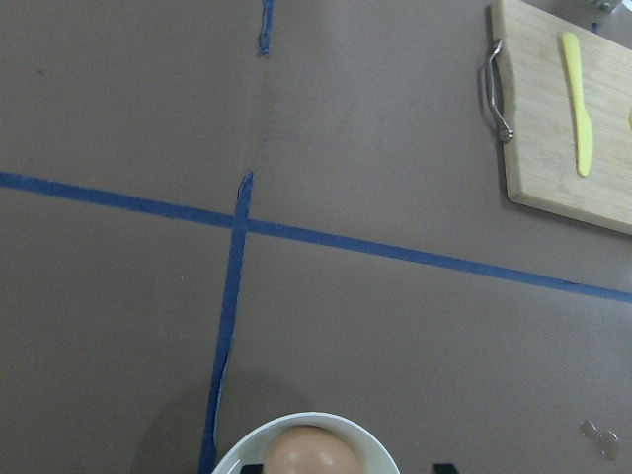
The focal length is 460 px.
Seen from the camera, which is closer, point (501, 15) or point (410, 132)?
point (410, 132)

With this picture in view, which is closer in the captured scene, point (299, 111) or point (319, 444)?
point (319, 444)

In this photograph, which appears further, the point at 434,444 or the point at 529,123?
the point at 529,123

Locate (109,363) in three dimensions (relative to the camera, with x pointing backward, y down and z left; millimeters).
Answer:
(-266, 72, 120)

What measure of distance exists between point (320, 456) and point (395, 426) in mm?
84

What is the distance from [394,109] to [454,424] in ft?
0.851

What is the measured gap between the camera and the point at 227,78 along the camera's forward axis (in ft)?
1.148

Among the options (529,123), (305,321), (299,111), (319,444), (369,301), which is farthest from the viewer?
(529,123)

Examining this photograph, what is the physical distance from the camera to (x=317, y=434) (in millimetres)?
260

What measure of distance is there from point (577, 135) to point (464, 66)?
0.427 ft

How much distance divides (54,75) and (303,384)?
10.36 inches

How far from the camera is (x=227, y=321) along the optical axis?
29.7cm

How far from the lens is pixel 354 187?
1.190ft

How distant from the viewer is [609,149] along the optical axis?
1.517 ft

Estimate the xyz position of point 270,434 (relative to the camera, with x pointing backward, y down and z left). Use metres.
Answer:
(-0.254, 0.108, 0.026)

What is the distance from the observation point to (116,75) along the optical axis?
319 millimetres

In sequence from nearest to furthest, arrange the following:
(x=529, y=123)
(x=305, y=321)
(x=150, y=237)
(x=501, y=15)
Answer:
(x=150, y=237) → (x=305, y=321) → (x=529, y=123) → (x=501, y=15)

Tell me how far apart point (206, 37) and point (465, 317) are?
0.978 feet

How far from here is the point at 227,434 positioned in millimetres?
278

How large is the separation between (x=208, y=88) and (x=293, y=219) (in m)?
0.117

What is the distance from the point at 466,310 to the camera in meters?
0.367

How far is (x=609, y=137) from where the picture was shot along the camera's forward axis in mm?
468

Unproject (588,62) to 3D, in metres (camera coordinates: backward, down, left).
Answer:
(-0.493, -0.191, -0.293)
